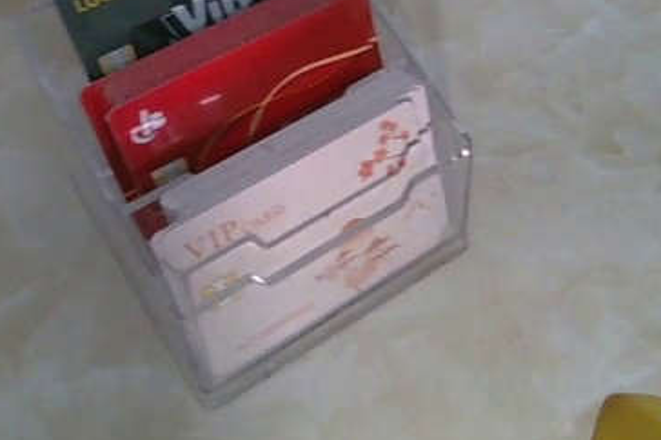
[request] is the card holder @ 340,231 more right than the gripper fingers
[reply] Yes.
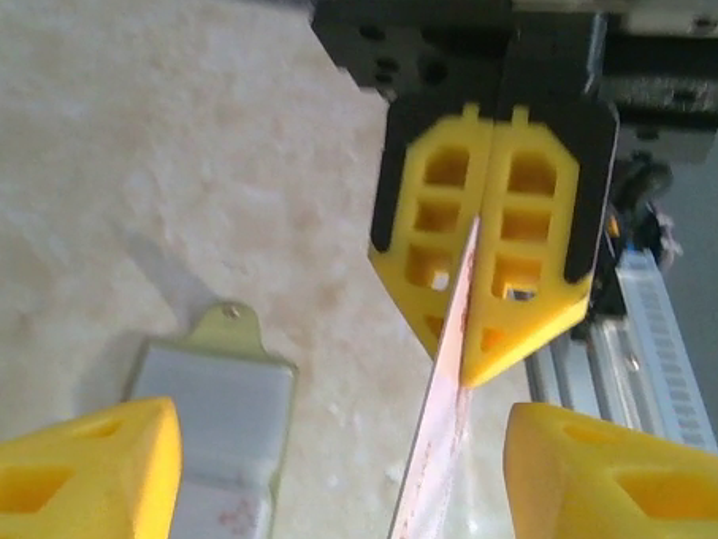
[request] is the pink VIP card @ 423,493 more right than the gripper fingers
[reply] Yes.
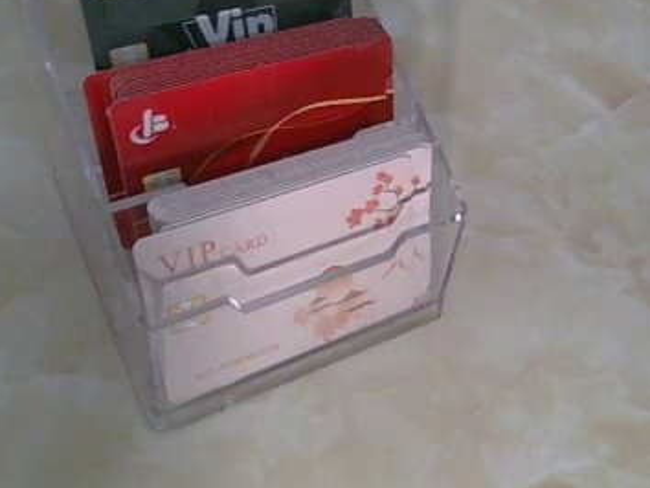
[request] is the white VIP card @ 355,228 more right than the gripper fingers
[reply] Yes.
